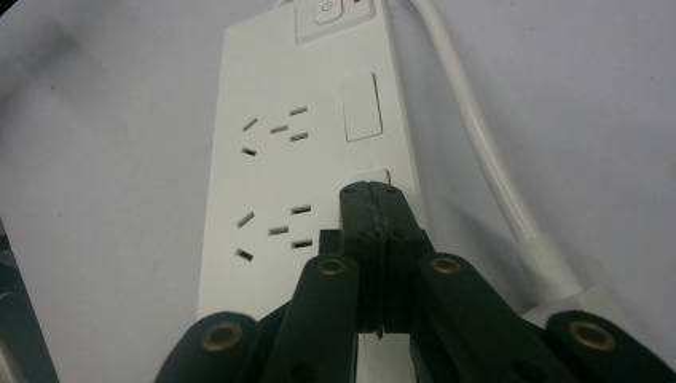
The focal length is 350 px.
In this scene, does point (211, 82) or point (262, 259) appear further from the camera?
point (211, 82)

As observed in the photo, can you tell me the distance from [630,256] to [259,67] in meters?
0.159

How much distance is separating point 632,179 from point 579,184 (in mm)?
15

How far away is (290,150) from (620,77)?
126 millimetres

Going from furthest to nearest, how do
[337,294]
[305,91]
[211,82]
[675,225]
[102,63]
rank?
[102,63] > [211,82] > [305,91] > [675,225] > [337,294]

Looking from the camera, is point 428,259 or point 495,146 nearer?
point 428,259

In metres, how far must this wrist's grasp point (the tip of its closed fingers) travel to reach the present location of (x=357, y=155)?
0.023

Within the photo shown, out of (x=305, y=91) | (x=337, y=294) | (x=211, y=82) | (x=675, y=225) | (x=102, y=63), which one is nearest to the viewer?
(x=337, y=294)

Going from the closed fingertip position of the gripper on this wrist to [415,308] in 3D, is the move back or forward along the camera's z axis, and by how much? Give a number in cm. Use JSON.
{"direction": "back", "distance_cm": 3.8}

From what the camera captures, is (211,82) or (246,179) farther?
(211,82)

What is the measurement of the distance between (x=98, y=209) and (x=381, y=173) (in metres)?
0.178

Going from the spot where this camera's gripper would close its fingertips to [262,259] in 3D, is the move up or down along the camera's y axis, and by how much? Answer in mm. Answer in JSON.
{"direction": "down", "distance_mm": 18}

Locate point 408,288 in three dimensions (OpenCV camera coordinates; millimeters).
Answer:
(15, 21, 75)

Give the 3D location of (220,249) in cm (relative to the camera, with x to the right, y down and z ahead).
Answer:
(-4.4, 2.2, 13.1)

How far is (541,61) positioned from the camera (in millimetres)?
141

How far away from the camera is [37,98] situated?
282 millimetres

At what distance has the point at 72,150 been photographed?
0.235 m

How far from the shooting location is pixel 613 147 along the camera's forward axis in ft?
0.392

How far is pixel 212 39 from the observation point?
0.741ft

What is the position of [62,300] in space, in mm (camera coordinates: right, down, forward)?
(-148, 59, 186)

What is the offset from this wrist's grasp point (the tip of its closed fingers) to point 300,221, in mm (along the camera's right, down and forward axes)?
(-22, 4, 11)

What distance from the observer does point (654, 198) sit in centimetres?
11.0

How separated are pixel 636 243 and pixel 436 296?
88 millimetres

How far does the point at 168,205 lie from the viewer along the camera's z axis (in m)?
0.183

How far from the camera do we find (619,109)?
12.3 centimetres

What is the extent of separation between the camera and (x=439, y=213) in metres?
0.132

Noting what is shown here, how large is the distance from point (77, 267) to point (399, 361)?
19.4 cm
